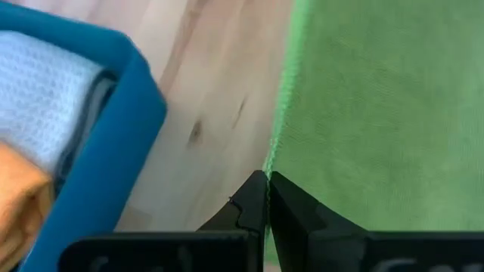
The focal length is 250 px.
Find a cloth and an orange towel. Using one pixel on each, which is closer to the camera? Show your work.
Cloth: pixel (48, 75), depth ≈ 17.3 cm
Orange towel: pixel (26, 184), depth ≈ 14.9 cm
Depths: 14.9 < 17.3
Answer: orange towel
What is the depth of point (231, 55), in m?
0.204
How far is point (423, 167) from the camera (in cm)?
16.1
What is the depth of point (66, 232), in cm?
12.7
